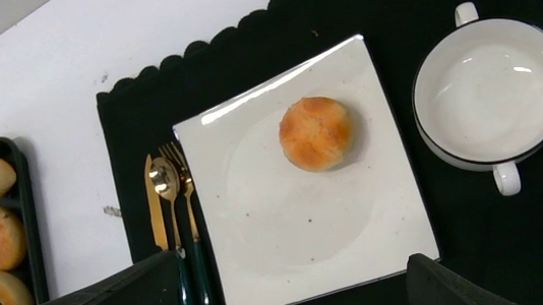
- For alignment with the black placemat at column 542, row 246, is a rightward move of the end effector required? Reply YES or NO.
- YES
- Please estimate the fingertips' distance from the white cup at column 492, row 94. (in mm)
- 260 millimeters
- If we only count the gripper's forward direction, how far is the black placemat at column 542, row 246 from the fingertips? (in mm)
- 97 millimeters
- Depth reading at the square plate at column 298, row 234? (in mm)
- 381 millimeters
